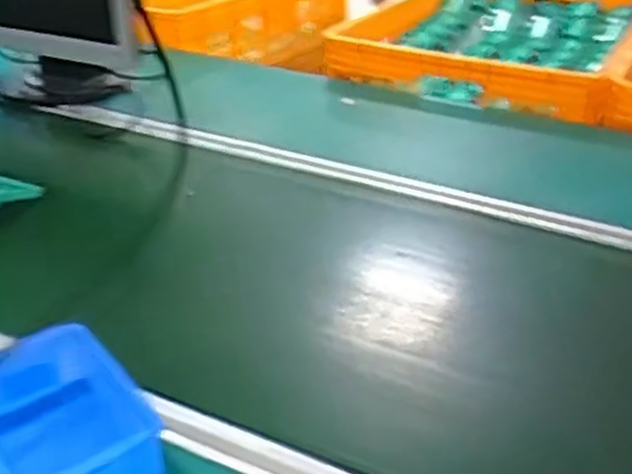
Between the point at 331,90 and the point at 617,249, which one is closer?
the point at 617,249

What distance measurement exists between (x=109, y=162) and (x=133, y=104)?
0.469 feet

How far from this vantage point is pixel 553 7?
1.616 m

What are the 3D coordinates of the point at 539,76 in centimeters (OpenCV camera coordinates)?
(34.6, -24.9, 117.6)

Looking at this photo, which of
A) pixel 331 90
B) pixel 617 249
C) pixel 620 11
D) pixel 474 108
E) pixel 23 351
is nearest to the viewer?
pixel 23 351

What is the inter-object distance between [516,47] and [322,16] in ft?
1.787

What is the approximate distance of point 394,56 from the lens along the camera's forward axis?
50.19 inches

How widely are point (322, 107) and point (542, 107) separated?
369 mm

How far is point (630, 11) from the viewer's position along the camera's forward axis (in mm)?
1517

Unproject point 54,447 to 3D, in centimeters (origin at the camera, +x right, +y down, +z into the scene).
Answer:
(-16.5, 13.4, 50.2)

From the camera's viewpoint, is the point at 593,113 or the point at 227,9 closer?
the point at 593,113

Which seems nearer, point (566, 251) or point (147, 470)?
point (147, 470)

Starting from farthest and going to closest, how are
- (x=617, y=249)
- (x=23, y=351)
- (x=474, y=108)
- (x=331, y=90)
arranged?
(x=331, y=90)
(x=474, y=108)
(x=617, y=249)
(x=23, y=351)

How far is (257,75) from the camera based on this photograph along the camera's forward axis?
144.7cm

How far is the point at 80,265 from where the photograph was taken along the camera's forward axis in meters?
0.749

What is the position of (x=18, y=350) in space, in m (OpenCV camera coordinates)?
(-0.211, 0.081, 0.568)

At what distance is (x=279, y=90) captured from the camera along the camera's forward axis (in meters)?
1.398

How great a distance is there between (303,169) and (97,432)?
0.579 m

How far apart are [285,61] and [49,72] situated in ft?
2.183

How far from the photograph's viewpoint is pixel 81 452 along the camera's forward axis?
499 millimetres

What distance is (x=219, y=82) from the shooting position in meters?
1.467

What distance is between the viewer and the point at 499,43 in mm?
1505

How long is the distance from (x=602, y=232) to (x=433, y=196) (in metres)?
0.215
